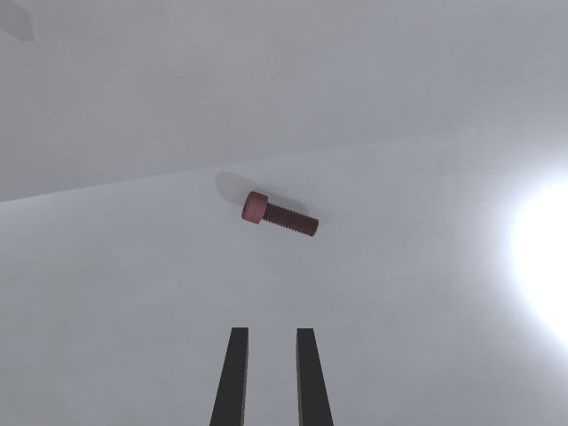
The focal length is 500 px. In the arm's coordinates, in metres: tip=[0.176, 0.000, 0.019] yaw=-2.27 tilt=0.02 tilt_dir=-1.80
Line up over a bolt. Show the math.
Bolt: pixel (277, 215)
Spot straight below the gripper: (270, 212)
Error right in the image ≈ 0.004 m
Error up in the image ≈ -0.002 m
Image right, in the arm's axes = (cos(yaw), sin(yaw)) = (cos(-2.27), sin(-2.27)) = (-0.644, -0.765)
Image up, in the arm's axes = (-sin(yaw), cos(yaw)) = (0.765, -0.644)
Move = error right × image right + error up × image up = 0.004 × (-0.644, -0.765) + (-0.002) × (0.765, -0.644) = (-0.004, -0.002) m
Target = tip + move = (0.176, 0.000) + (-0.004, -0.002) = (0.172, -0.002) m
Length of the move = √((-0.004)² + (-0.002)²) = 0.004 m
Lined up to begin with (within 0.02 m)? 0.004 < 0.02, so yes
